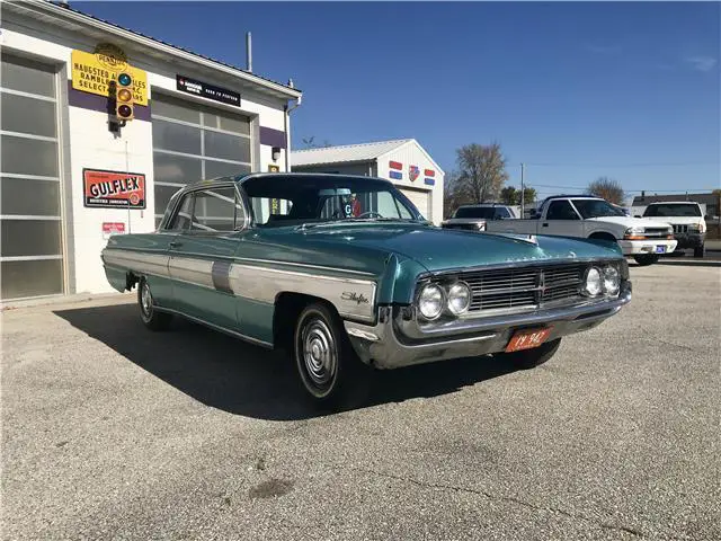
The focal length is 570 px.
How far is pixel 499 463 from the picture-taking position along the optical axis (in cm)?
287

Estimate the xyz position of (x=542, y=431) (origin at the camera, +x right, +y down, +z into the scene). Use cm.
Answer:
(106, 93, 330)

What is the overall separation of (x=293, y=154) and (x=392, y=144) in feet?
16.1

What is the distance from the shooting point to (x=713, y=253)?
22062mm

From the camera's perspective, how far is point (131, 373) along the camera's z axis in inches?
185

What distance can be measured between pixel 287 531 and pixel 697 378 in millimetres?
3548

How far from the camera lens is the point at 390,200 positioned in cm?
500

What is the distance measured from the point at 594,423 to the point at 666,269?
12074 millimetres

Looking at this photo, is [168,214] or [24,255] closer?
[168,214]

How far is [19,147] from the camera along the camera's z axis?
8.93m

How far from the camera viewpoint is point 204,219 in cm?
511

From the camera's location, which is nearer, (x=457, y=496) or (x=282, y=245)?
(x=457, y=496)

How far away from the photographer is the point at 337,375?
3.38 metres

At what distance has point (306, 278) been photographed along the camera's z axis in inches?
136

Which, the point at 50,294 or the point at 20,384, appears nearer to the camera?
the point at 20,384

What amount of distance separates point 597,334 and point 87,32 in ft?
29.5

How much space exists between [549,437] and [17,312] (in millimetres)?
7710

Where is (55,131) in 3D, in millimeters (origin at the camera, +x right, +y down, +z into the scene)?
(-5012, -2288, 9336)

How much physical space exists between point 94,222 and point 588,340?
8.08 m

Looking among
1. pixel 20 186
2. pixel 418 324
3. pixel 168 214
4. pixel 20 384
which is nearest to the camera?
pixel 418 324

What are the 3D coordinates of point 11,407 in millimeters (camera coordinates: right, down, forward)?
(-2382, 935, 3877)

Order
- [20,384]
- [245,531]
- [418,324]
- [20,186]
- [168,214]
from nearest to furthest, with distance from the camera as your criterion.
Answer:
[245,531], [418,324], [20,384], [168,214], [20,186]

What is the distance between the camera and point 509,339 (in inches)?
132
